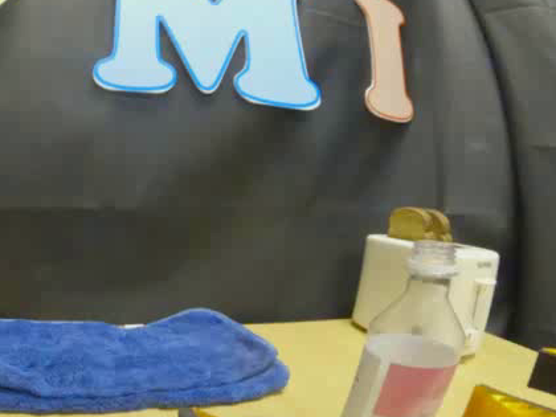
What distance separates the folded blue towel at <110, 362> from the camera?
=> 38.6 centimeters
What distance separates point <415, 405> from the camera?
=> 21.5 centimeters
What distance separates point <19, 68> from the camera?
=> 49.8 centimeters
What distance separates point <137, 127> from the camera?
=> 59.1 centimeters
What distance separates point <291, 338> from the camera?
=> 64.1 centimeters
